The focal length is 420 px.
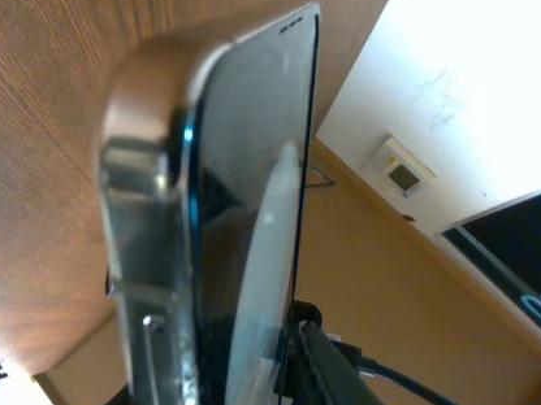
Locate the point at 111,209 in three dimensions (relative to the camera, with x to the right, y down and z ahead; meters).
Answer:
(-0.020, 0.001, 0.053)

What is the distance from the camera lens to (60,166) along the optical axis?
0.302 metres

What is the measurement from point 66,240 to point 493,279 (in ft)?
3.066

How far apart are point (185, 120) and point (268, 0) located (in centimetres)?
33.7

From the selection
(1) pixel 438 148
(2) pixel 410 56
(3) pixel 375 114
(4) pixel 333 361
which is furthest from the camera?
(3) pixel 375 114

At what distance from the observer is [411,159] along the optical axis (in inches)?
33.89

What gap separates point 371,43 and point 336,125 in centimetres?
28.8

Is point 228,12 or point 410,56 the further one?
point 410,56

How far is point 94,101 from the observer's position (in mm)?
273

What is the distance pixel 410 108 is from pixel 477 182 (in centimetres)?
18.0

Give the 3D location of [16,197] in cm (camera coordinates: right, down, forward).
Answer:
(-17.8, -0.3, 28.9)

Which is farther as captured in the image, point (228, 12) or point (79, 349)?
point (79, 349)

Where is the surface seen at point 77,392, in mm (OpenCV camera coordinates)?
(-390, 384, 843)

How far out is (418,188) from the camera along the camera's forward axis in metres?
0.915

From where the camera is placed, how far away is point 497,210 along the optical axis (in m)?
0.804

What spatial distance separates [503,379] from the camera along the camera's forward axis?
3.022 feet

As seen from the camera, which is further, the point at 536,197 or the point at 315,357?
the point at 536,197

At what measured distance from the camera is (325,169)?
1.046 metres

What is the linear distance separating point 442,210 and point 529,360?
1.288ft

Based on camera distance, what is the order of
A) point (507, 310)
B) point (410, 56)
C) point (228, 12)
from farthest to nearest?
point (507, 310) → point (410, 56) → point (228, 12)

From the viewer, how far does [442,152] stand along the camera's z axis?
2.550 ft

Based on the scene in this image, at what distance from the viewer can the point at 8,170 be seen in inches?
10.27

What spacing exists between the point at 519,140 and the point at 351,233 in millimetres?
432
